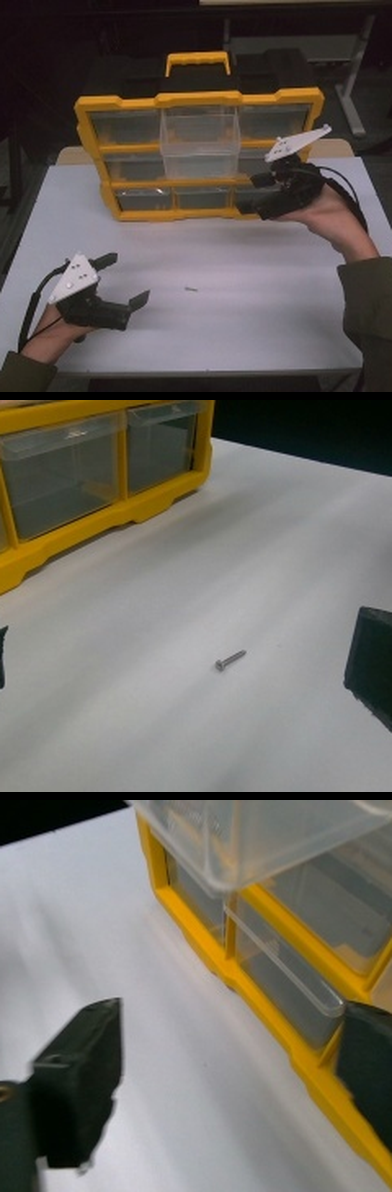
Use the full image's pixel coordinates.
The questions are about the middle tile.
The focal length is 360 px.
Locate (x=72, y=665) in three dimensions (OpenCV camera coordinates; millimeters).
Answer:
(-75, 42, 208)

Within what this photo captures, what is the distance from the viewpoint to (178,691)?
0.665ft

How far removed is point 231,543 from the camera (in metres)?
0.340

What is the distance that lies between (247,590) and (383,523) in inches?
7.95

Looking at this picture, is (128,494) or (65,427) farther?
(128,494)

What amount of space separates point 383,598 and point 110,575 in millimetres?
212

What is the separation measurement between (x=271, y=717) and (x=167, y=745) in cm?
5.9

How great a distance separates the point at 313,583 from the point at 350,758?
0.483 ft

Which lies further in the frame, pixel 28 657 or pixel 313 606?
pixel 313 606

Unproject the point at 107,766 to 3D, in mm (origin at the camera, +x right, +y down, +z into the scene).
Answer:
(-42, 81, 164)

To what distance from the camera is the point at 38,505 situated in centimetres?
26.2

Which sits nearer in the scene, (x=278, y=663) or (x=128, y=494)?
(x=278, y=663)

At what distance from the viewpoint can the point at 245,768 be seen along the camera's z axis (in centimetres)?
17.3

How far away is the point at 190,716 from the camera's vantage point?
19.1 centimetres

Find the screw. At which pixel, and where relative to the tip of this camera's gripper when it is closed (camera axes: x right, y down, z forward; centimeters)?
[229, 660], offset (2.8, 3.2, 11.0)

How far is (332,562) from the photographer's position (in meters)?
0.329

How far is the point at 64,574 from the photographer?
277 millimetres

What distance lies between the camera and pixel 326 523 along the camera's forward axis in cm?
38.8
